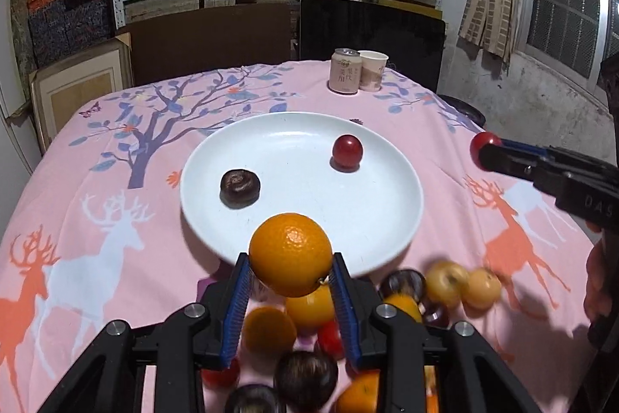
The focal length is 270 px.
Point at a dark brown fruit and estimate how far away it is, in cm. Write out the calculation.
Position in the image: (240, 187)
Edges: (220, 189), (260, 189)
Apparent size = 260 - 220 = 40 px
Real size: about 4.0 cm
Depth = focal length * real size / apparent size = 270 * 4.0 / 40 = 27.0 cm
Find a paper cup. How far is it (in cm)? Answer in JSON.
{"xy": [372, 70], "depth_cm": 51.2}
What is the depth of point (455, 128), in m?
0.439
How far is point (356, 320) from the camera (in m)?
0.073
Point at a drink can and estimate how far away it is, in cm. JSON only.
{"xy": [344, 70], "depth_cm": 49.1}
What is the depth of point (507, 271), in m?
0.217
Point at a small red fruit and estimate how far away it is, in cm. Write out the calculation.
Position in the image: (348, 152)
Edges: (347, 134), (347, 168)
Apparent size = 168 - 134 = 34 px
Real size: about 4.1 cm
Depth = focal length * real size / apparent size = 270 * 4.1 / 34 = 32.6 cm
